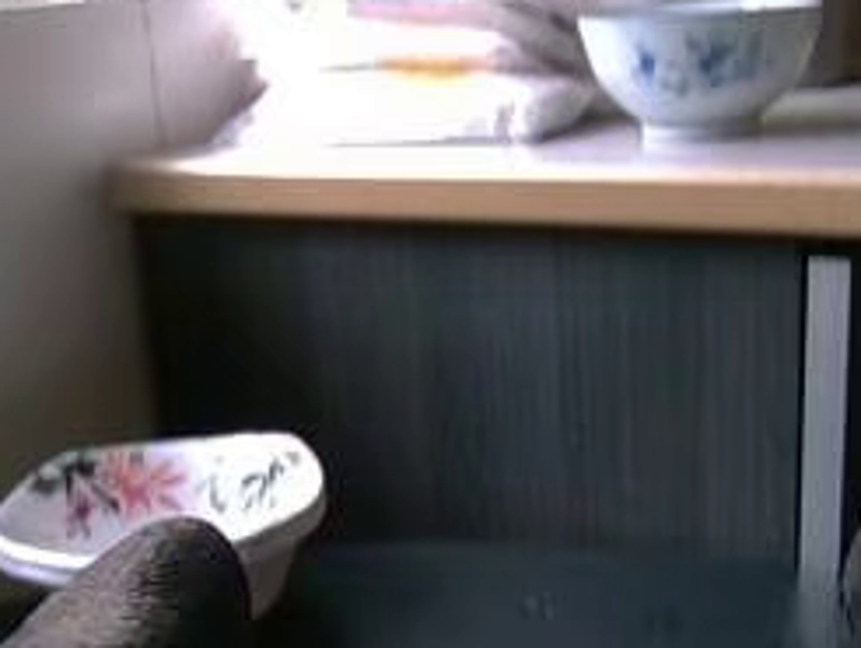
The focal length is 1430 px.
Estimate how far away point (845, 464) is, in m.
0.599
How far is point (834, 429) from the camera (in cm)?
59.5
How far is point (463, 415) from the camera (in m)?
0.703
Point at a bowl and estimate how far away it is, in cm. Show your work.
Pixel: (698, 68)
Opposite edges: (596, 76), (806, 62)
Span in the image = √((806 - 596)² + (76 - 62)²) = 210 px
Real span ≈ 9.7 cm
Depth = focal length · real span / span in the image = 1430 · 9.7 / 210 = 66.1 cm
